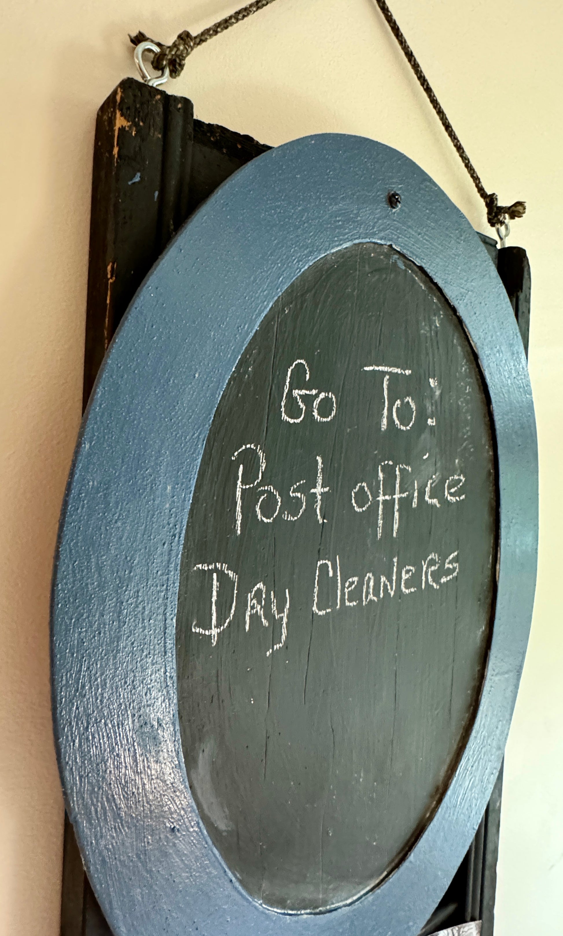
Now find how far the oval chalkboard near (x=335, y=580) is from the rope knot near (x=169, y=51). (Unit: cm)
approximately 28.7 centimetres
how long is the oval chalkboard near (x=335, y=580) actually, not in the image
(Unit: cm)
approximately 36.7 centimetres
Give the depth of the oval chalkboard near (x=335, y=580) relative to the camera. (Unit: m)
approximately 0.485 metres
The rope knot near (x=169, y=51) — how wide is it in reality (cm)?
approximately 2.4 centimetres
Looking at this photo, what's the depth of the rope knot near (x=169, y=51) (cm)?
approximately 43.5 centimetres
